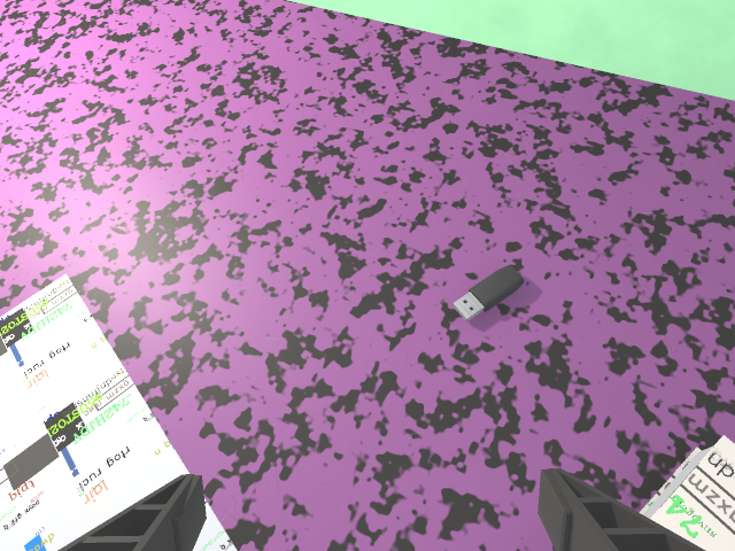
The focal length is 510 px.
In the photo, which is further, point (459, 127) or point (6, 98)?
point (6, 98)

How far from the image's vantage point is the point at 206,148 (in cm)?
36.7

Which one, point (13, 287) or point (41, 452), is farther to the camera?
point (13, 287)

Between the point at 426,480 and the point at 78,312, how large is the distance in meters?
0.225

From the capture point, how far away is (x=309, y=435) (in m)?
0.259

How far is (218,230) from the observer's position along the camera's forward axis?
12.96 inches

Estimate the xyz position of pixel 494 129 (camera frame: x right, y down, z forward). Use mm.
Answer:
(86, -100, 349)

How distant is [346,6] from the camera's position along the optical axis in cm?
63.0

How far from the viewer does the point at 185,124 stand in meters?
0.382

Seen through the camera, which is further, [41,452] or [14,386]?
[14,386]

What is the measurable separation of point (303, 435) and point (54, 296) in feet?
0.603

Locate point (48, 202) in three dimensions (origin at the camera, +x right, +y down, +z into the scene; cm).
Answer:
(-22.2, -5.1, 35.6)

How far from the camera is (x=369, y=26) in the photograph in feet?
1.370

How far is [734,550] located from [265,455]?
7.91 inches

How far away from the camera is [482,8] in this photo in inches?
21.64

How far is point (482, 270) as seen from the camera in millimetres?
296

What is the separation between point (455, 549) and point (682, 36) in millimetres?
499

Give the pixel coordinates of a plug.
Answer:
(488, 293)
